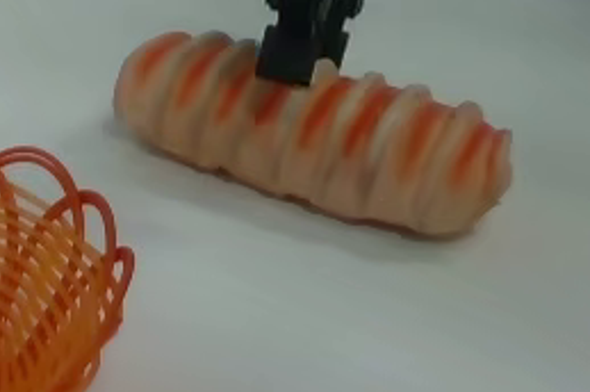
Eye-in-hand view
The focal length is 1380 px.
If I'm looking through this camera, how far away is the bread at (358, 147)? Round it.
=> 47 cm.
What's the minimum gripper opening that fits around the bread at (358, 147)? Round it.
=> 5 cm.
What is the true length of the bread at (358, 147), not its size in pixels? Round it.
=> 14 cm.
